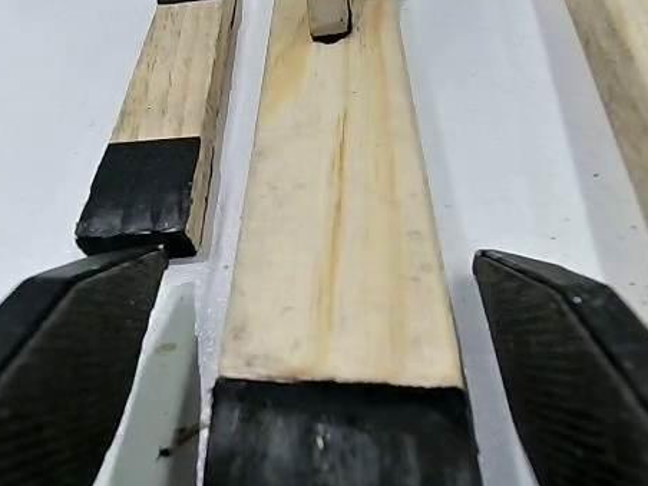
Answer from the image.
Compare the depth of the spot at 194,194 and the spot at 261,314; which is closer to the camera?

the spot at 261,314

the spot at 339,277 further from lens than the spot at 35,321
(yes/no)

yes

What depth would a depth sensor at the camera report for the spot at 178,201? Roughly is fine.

11cm

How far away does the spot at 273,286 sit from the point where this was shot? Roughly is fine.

9cm

